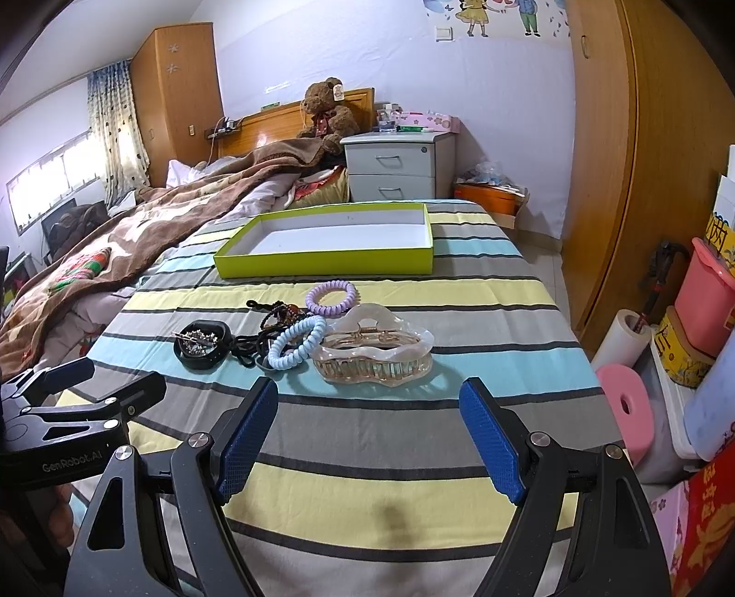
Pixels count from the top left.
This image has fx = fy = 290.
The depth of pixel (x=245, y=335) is 24.9 cm.
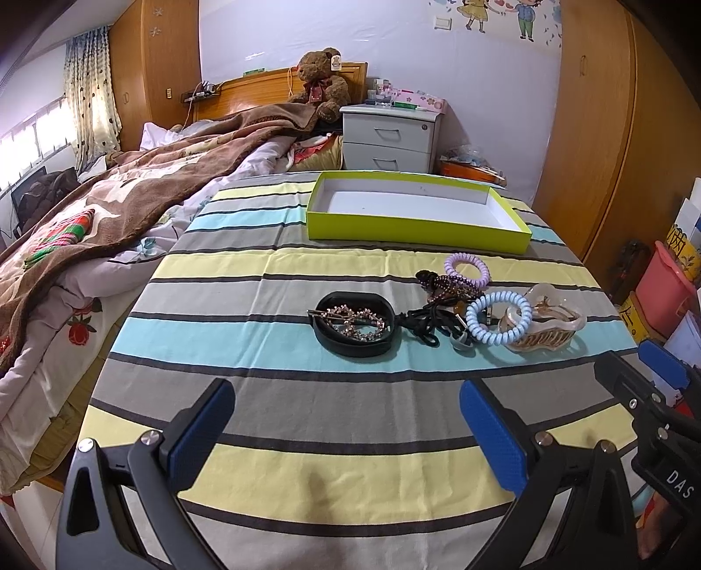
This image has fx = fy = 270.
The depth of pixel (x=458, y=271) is 26.6 cm.
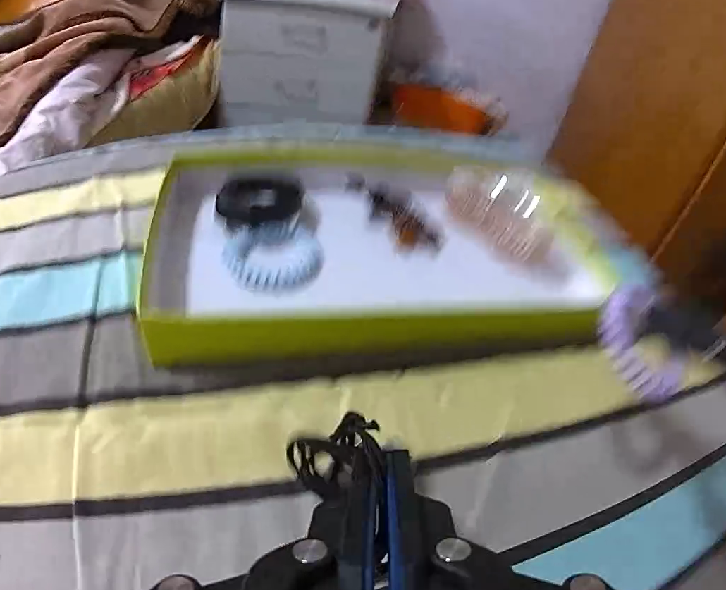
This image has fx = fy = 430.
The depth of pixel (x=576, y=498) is 17.5 cm.
